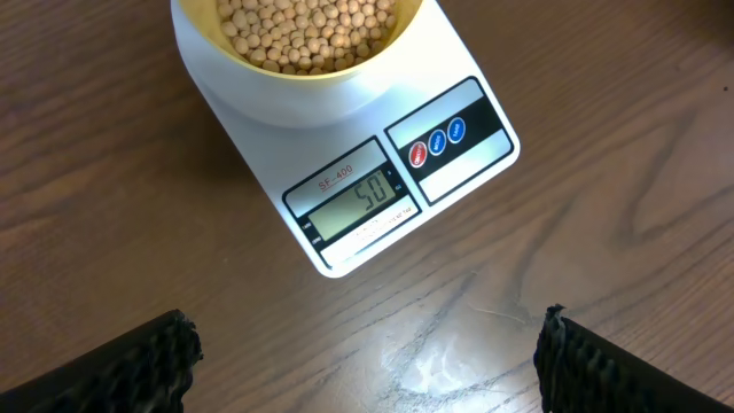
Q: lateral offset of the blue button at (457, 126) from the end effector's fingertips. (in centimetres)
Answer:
My estimate is 5.4 cm to the right.
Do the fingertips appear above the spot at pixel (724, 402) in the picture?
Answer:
Yes.
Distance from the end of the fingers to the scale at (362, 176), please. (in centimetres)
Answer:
The scale at (362, 176) is 13.8 cm away.
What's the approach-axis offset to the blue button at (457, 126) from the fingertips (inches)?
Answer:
About 6.2 in.
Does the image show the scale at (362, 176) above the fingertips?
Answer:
Yes.
